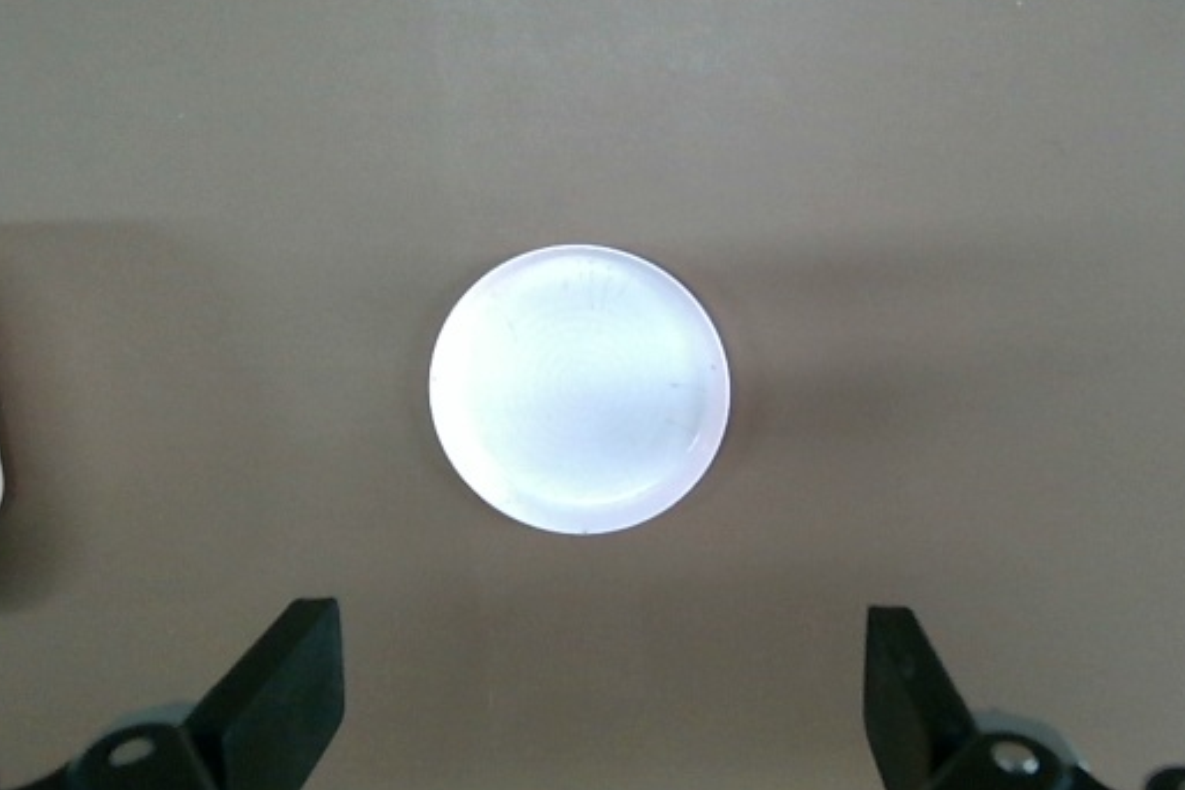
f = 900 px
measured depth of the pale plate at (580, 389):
56.9 cm
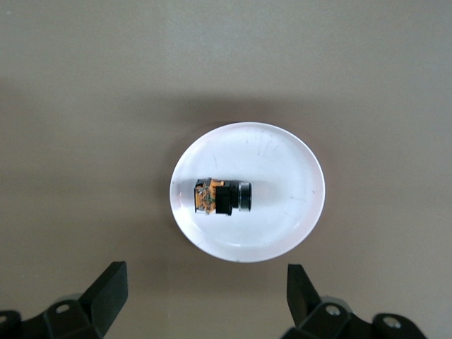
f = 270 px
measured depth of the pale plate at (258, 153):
32.8 cm
